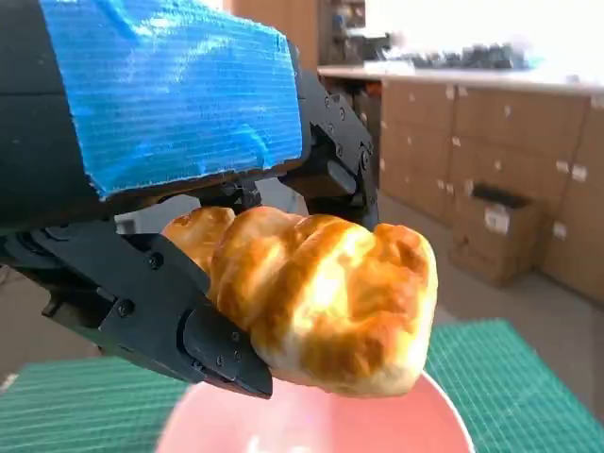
Depth estimate for the roll at (326, 311), please. Give it in cm.
Answer:
11.8 cm
Can you see whether the spot at pixel (578, 285) or the spot at pixel (413, 165) is farther from the camera?
Answer:
the spot at pixel (413, 165)
Could you estimate how far the spot at pixel (428, 18) is from the camera? Give it in cm.
Answer:
227.0 cm
Okay, how far behind the spot at pixel (75, 377) does the spot at pixel (391, 94) sit? Give it in cm.
Answer:
182.7 cm
depth from camera for the spot at pixel (295, 302)
Give it in cm.
Answer:
11.4 cm
Calculate the distance from the spot at pixel (578, 285) to the roll at (326, 311). Give it in cm.
Answer:
177.4 cm
At what distance from the camera does the spot at pixel (113, 418) appear? Give it in cm.
Answer:
36.2 cm
